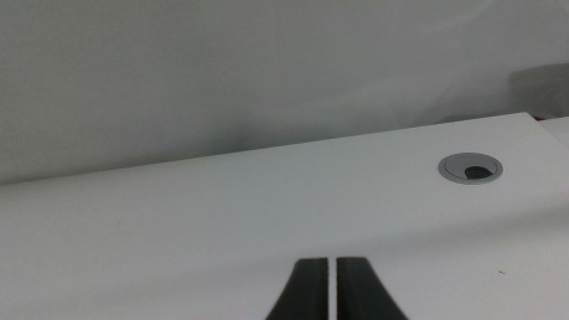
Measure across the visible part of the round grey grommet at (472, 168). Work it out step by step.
Physical span: about 5.7 cm
Edge pixels: (439, 168), (502, 168)
Span in the image = 502 - 439 = 63 px
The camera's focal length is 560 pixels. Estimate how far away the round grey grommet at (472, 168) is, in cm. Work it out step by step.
Depth = focal length * physical span / span in the image = 560 * 5.7 / 63 = 50.7 cm
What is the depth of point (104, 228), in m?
0.485
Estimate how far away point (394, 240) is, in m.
0.435
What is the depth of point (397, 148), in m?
0.573
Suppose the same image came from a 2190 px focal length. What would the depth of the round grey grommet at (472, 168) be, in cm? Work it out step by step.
Depth = focal length * physical span / span in the image = 2190 * 5.7 / 63 = 198.1 cm
